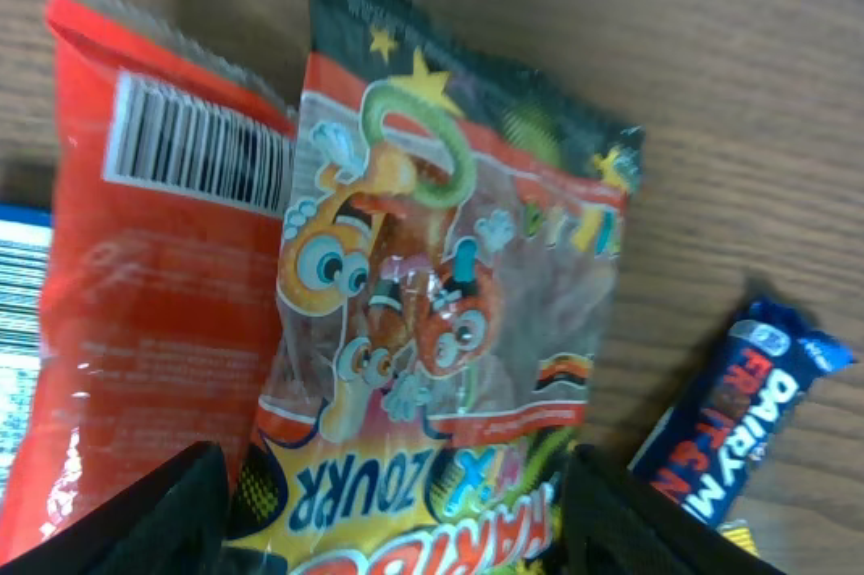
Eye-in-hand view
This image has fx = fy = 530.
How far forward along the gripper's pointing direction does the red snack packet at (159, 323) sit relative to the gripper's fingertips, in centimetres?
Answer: 1.1
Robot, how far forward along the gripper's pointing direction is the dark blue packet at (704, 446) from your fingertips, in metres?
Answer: 0.051
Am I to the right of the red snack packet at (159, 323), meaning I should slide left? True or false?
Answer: True.
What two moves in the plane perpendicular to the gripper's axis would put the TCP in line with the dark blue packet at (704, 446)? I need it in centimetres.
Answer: 9.6 right, then 4.2 down
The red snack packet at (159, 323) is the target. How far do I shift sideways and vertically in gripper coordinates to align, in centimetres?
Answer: 4.1 left, then 2.4 up
